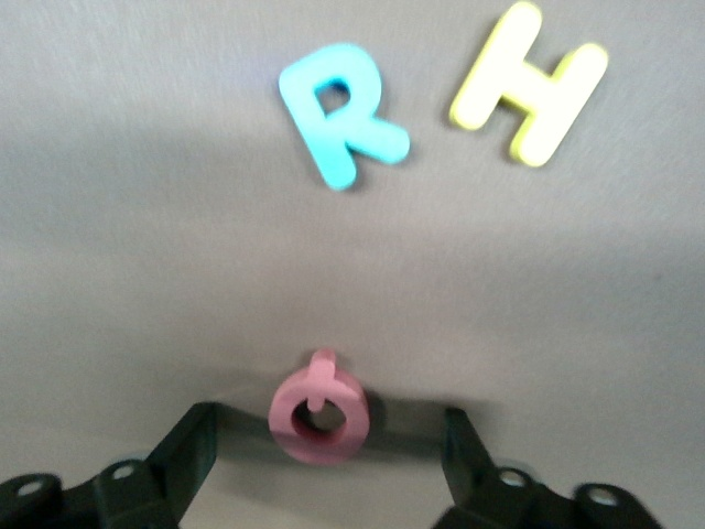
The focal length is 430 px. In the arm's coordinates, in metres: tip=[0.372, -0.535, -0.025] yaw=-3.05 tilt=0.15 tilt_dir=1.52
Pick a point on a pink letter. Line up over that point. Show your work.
Pink letter: pixel (321, 417)
Spot straight below the gripper: (329, 430)
Error right in the picture: about 0.000 m
Error up in the picture: about 0.017 m
Picture right, in the arm's axes = (cos(yaw), sin(yaw)) = (cos(-3.05), sin(-3.05)) = (-0.996, -0.091)
Picture up, in the arm's axes = (-sin(yaw), cos(yaw)) = (0.091, -0.996)
Move = error right * picture right + error up * picture up = 0.000 * (-0.996, -0.091) + 0.017 * (0.091, -0.996) = (0.002, -0.017) m
Goal = tip + move = (0.372, -0.535) + (0.002, -0.017) = (0.374, -0.552) m
Length of the move = sqrt(0.002^2 + (-0.017)^2) = 0.017 m
Lined up before moving (within 0.02 m)? 0.017 < 0.02, so yes
